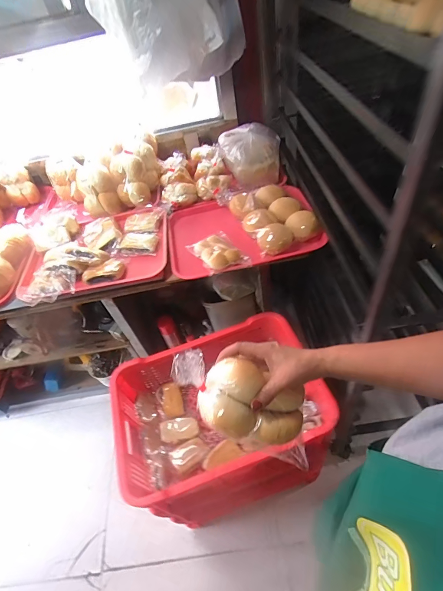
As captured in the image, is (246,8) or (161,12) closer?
(161,12)

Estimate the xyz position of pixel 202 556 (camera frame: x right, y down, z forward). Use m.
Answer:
(-0.059, 0.821, 0.996)

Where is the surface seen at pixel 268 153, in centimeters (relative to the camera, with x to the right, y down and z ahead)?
(13.8, -41.5, 93.4)

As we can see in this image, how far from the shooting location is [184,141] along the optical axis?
109.1 centimetres

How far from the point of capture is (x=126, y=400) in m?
0.893

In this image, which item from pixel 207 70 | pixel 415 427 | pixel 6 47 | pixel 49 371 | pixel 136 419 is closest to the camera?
pixel 415 427

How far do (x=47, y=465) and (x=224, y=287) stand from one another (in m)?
1.077

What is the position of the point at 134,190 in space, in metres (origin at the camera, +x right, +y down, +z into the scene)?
(-0.255, -0.307, 0.937)

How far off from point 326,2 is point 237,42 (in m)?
0.390

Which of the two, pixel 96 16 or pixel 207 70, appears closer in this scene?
pixel 96 16

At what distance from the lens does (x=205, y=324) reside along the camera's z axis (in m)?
1.209

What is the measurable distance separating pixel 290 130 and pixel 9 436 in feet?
5.530

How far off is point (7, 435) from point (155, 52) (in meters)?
1.586

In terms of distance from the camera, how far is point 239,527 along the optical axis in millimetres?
1029

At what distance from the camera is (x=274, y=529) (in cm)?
101.4

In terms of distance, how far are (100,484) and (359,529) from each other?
4.018 ft

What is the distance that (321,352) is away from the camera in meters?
0.434

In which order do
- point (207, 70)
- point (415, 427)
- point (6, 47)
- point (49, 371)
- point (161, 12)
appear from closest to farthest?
point (415, 427) < point (161, 12) < point (207, 70) < point (6, 47) < point (49, 371)

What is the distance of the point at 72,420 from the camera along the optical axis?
1.417 meters

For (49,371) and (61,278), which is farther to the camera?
(49,371)

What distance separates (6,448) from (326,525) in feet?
4.678

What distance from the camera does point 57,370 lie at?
53.47 inches

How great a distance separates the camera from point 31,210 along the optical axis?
1.125m
